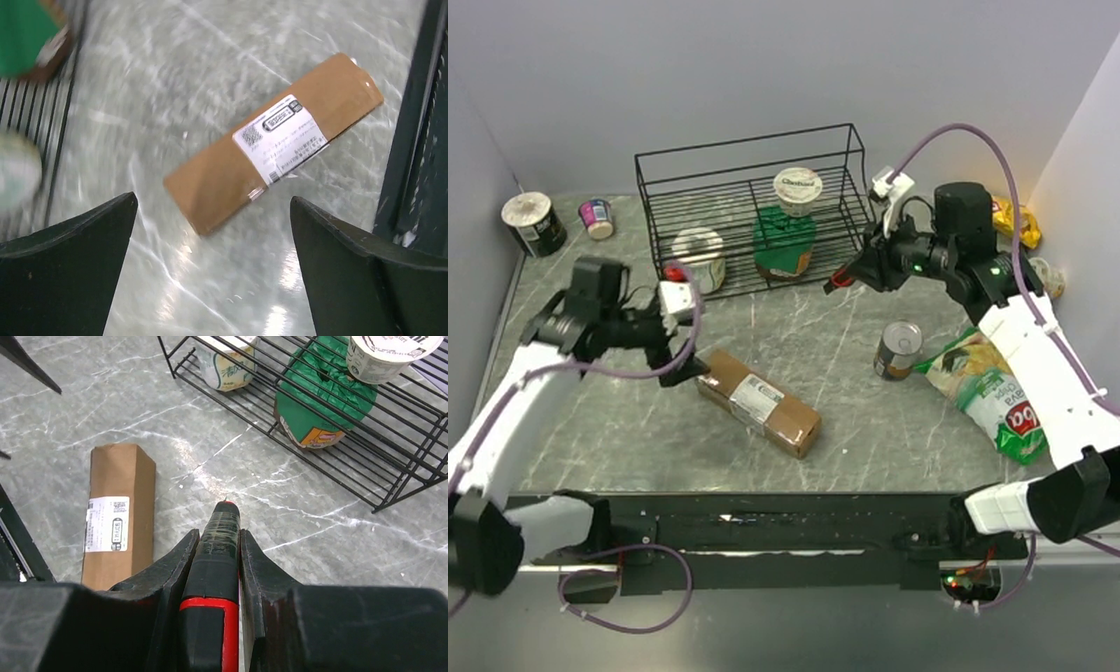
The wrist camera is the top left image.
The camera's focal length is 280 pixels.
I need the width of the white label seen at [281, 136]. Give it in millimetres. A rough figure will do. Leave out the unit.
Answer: 75
